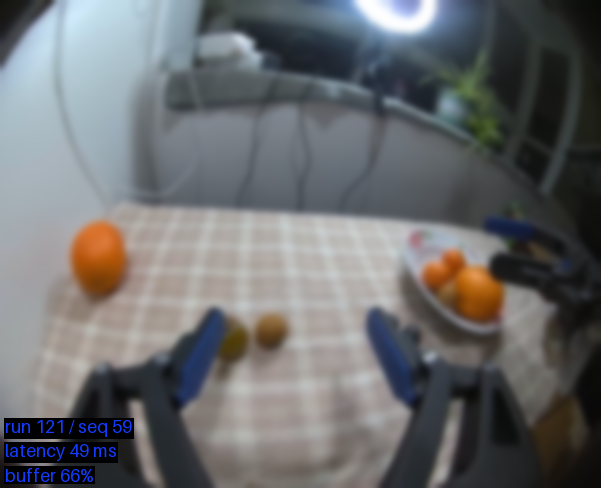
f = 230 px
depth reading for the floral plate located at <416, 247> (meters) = 0.279
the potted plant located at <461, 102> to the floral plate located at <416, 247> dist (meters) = 0.522
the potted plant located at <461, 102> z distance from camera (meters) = 0.415
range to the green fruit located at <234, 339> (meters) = 0.154
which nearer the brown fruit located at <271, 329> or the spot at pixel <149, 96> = brown fruit located at <271, 329>
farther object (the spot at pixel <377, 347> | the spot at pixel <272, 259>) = spot at pixel <272, 259>
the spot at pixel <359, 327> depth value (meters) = 0.205
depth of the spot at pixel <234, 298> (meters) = 0.208
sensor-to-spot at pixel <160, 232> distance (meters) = 0.250
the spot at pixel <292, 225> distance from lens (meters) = 0.305
